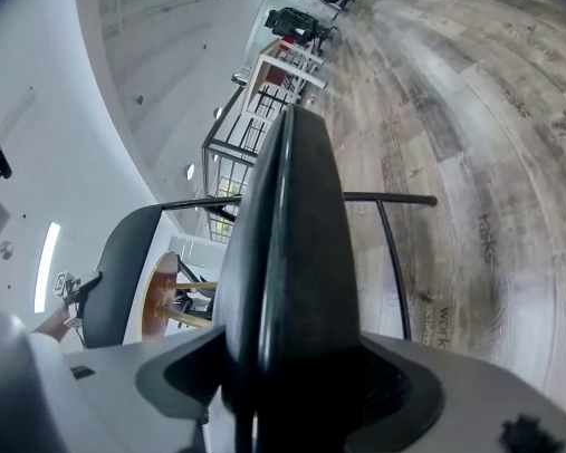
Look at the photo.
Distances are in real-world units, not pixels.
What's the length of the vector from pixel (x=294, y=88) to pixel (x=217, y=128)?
Approx. 1815 millimeters

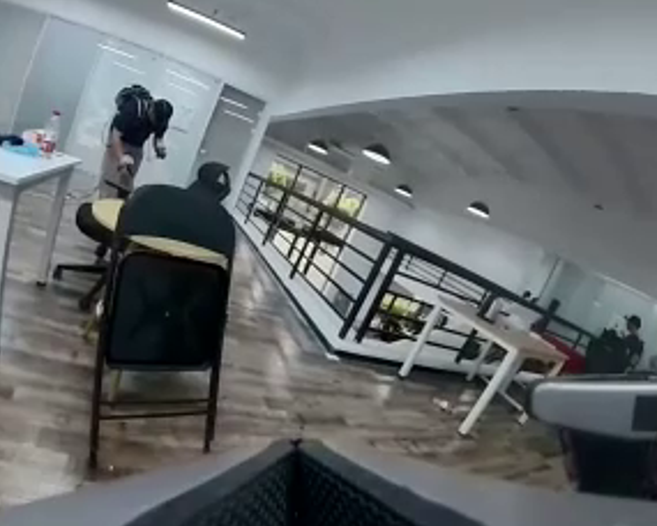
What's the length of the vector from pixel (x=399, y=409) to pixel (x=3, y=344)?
Approx. 2296 millimeters

